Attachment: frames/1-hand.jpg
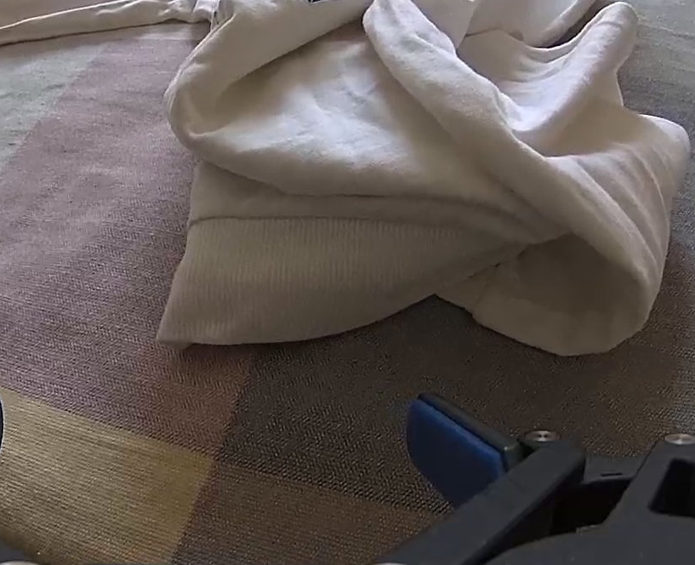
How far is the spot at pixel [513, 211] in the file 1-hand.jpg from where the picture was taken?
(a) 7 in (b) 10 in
a
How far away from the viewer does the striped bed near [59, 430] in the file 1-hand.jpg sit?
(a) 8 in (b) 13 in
a
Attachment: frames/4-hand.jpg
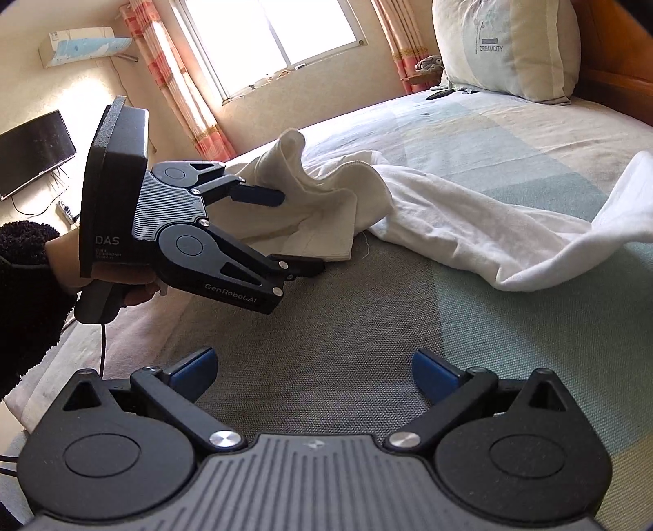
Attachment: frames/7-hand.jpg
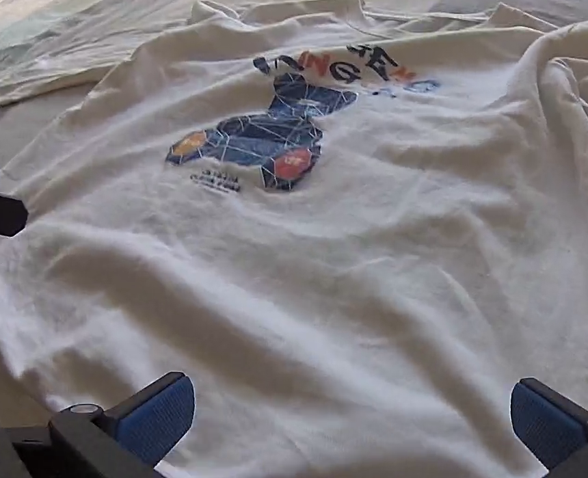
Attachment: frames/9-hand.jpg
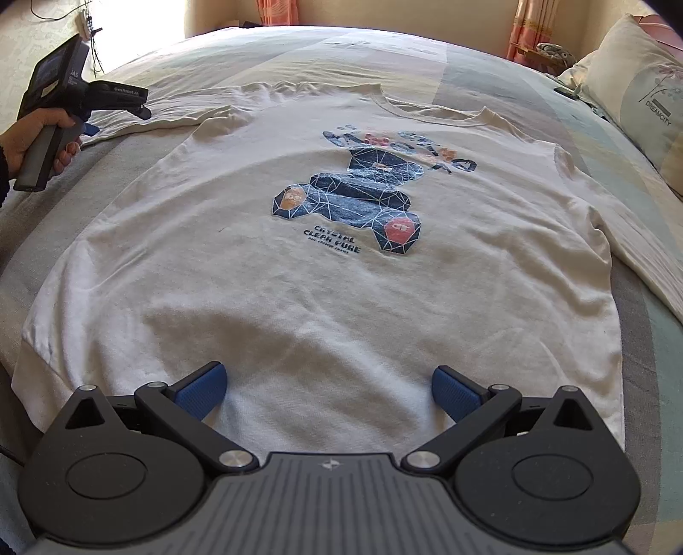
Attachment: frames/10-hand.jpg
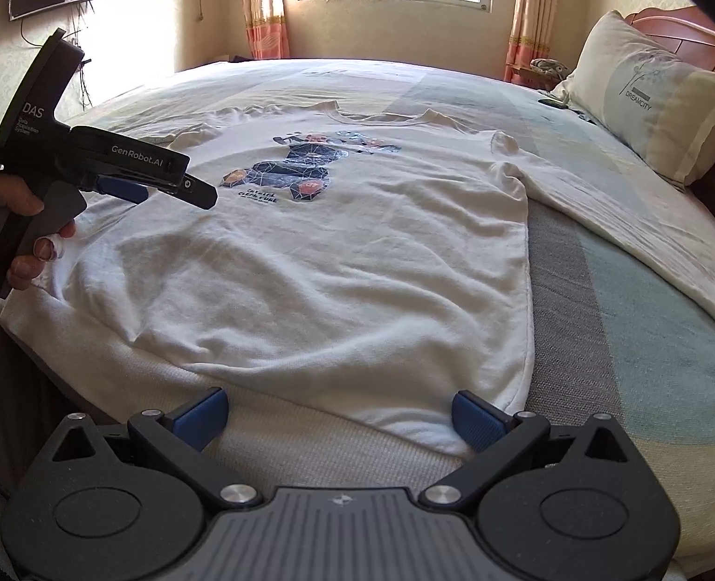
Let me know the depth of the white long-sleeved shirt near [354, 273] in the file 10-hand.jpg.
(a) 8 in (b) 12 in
a
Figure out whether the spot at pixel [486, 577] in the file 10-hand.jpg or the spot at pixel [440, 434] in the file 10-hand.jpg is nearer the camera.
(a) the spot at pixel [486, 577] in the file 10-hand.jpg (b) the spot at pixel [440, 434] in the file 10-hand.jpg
a
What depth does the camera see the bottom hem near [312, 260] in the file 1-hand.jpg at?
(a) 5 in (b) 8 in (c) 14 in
b
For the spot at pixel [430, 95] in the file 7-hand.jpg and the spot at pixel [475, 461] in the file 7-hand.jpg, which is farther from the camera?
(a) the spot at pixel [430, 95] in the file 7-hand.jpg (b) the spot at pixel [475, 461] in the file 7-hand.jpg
a
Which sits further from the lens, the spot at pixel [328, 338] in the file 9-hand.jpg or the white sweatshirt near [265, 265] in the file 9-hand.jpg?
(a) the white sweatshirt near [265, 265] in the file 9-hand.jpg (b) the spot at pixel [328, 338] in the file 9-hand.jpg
a
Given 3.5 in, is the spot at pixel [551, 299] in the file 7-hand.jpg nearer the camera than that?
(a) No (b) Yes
a
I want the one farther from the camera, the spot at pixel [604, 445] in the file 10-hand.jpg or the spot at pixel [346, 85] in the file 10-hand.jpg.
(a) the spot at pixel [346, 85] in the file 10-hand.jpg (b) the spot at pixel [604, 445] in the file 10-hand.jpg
a
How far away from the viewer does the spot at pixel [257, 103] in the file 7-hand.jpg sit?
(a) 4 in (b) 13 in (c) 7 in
b
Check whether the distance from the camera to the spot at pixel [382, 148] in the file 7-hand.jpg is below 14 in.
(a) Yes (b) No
a
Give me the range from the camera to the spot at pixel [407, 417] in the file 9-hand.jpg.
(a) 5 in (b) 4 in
a
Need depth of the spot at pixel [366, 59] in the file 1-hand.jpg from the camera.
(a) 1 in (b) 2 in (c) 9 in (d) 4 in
c
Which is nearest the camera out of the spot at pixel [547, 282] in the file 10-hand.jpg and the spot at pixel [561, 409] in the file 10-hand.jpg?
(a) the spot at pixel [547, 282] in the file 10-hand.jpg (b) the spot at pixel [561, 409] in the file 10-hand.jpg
b
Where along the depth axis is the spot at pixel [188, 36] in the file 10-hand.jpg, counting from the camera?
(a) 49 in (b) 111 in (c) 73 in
c
